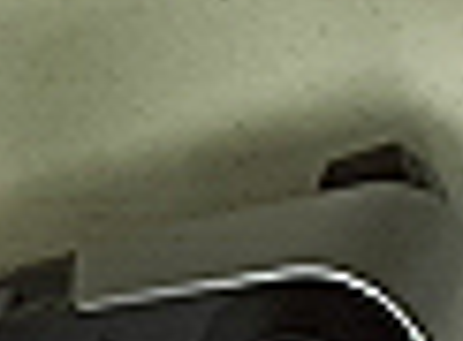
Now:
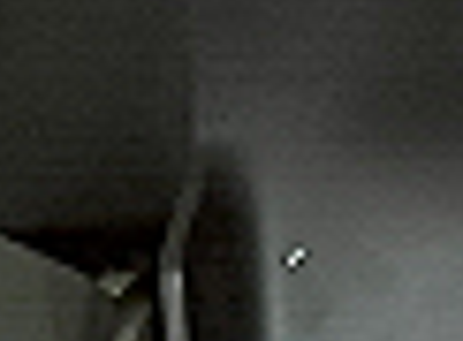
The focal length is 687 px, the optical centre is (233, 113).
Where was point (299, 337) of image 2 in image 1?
out of view
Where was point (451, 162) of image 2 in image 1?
out of view
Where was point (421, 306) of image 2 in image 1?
out of view
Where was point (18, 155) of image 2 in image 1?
out of view
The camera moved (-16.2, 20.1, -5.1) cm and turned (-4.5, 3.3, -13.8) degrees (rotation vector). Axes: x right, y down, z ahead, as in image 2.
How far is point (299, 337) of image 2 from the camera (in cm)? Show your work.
In image 1: out of view, so can't triangulate
Estimated depth ≈ 32.7 cm
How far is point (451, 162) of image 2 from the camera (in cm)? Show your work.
In image 1: out of view, so can't triangulate
Estimated depth ≈ 32.1 cm
